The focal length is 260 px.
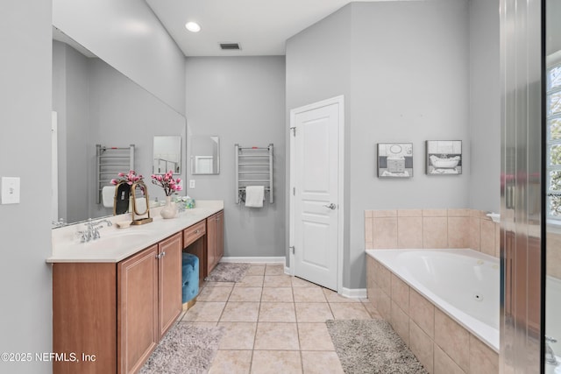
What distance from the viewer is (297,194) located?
10.2ft

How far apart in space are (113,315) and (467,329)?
5.76ft

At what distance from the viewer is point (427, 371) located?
156 cm

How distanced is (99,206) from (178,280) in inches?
32.3

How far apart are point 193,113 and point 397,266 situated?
3.16 metres

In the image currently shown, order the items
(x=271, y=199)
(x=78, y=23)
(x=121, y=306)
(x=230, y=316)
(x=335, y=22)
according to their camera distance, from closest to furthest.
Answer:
(x=121, y=306)
(x=78, y=23)
(x=230, y=316)
(x=335, y=22)
(x=271, y=199)

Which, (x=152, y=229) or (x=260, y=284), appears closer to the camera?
(x=152, y=229)

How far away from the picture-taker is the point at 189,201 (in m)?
3.46

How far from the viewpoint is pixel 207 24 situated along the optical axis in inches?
116

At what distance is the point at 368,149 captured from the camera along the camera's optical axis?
2.59m

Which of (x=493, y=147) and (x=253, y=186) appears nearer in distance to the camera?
(x=493, y=147)

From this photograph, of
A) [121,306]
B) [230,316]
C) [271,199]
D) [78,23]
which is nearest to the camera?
[121,306]

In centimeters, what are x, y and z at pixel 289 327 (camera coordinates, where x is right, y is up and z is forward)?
(7, -111, 206)

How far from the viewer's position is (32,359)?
1209mm

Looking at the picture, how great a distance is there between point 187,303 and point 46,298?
1.18 m

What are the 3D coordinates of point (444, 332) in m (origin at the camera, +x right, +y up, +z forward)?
(0.91, -0.80, 1.44)

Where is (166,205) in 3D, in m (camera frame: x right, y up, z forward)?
(-1.22, -0.20, 2.77)

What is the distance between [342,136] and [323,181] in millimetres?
518

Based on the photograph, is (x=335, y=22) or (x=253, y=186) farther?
(x=253, y=186)

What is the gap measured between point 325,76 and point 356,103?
0.50 m

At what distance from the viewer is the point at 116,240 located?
1671 mm

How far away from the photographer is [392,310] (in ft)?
6.68

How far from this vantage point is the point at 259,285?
9.50ft
